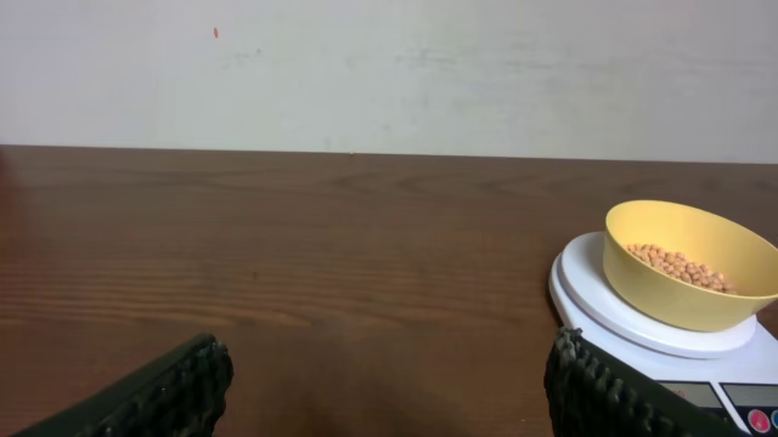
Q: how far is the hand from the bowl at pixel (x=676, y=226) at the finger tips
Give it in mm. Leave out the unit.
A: 350
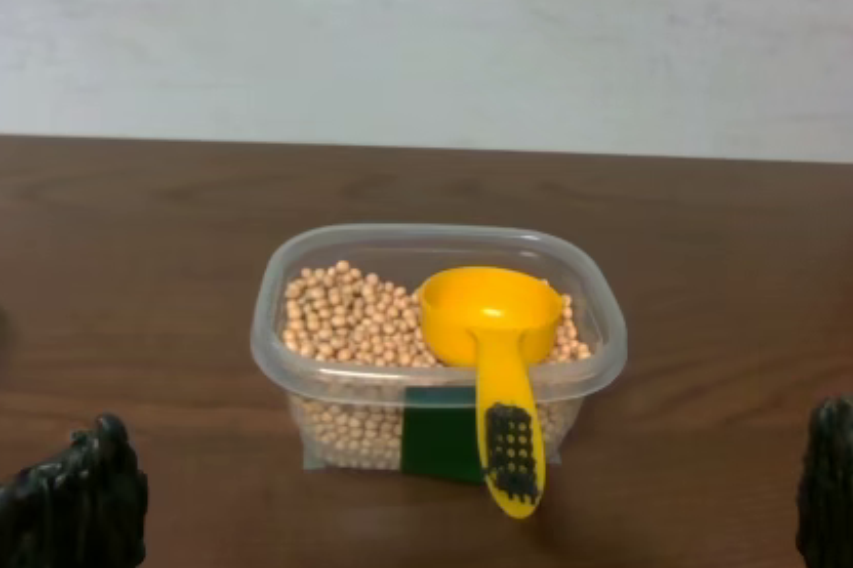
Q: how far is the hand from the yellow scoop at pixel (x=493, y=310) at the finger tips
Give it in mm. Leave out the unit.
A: 223
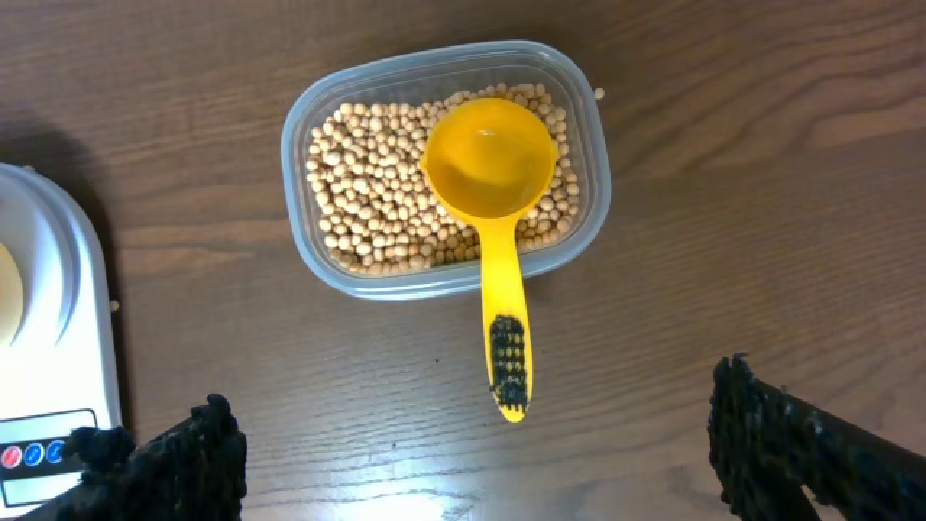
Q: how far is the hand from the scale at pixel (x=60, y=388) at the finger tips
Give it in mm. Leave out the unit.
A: 312
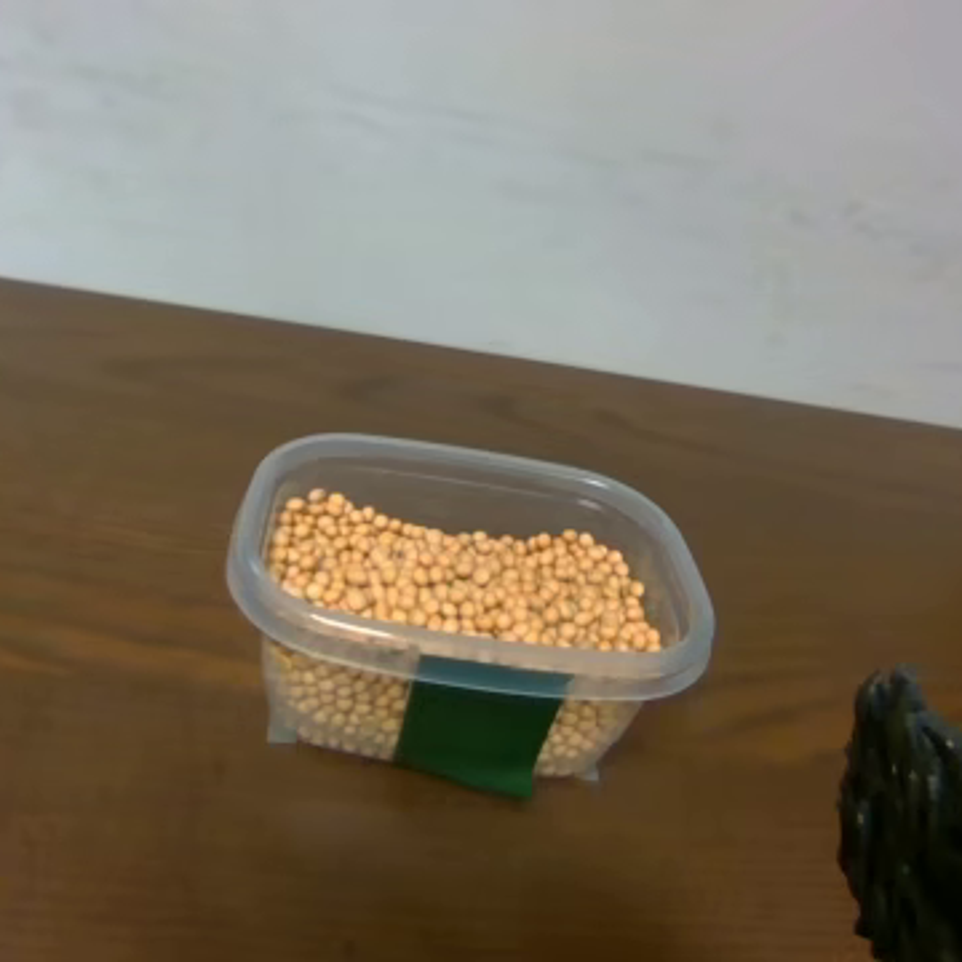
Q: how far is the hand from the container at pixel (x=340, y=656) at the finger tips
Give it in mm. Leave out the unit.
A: 156
